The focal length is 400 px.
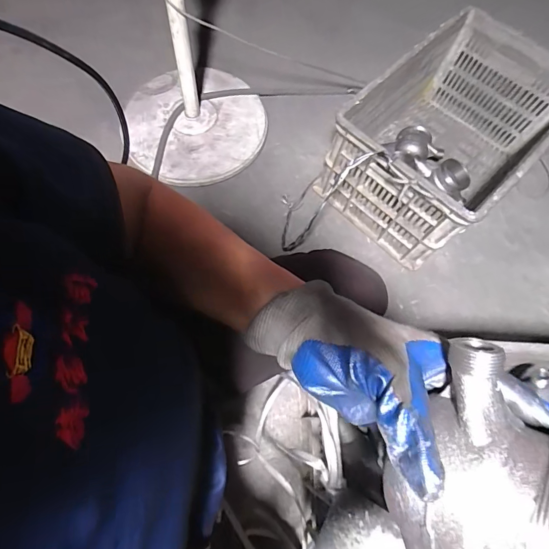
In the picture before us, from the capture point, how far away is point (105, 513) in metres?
0.173

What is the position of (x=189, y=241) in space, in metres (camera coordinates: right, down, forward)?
(-0.065, -0.027, 0.293)

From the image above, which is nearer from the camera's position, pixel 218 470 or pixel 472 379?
pixel 472 379

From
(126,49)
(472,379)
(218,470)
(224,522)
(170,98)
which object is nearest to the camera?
(472,379)

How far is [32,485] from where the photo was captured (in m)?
0.142

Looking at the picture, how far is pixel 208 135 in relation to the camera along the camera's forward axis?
3.150 ft

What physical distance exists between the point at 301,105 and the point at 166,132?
383mm

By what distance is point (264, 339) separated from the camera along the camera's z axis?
0.943 ft

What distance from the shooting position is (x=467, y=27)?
2.872 ft

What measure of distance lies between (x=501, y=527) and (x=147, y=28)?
1301 millimetres

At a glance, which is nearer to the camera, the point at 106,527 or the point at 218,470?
the point at 106,527

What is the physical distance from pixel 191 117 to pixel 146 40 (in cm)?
37.4

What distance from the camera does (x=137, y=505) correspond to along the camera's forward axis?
0.192 m

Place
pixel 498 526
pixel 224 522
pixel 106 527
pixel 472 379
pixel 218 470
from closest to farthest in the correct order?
pixel 106 527, pixel 498 526, pixel 472 379, pixel 218 470, pixel 224 522

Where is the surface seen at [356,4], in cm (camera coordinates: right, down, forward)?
(25.0, -84.6, 119.2)

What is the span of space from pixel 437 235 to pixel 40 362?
76.6 cm

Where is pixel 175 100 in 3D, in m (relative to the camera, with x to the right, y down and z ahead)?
(-0.262, -0.459, 0.982)

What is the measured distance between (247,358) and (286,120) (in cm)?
76.4

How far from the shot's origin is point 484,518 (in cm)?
19.6

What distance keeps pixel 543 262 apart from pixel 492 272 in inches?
4.49

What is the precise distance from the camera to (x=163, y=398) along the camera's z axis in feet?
0.756

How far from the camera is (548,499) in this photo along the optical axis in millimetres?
189

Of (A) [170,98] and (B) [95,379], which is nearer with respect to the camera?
(B) [95,379]
